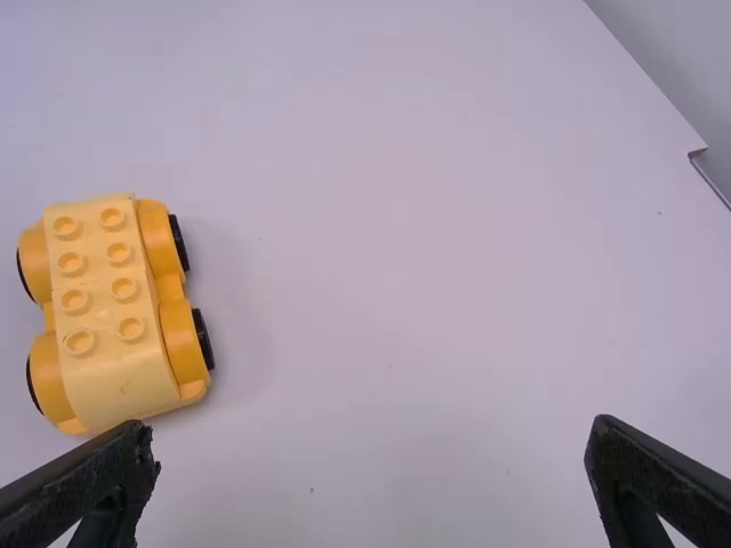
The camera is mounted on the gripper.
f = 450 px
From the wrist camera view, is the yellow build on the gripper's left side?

Yes.

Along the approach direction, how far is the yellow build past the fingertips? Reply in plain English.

Along the tool axis, the yellow build sits beyond the tool tip by 5.5 centimeters.

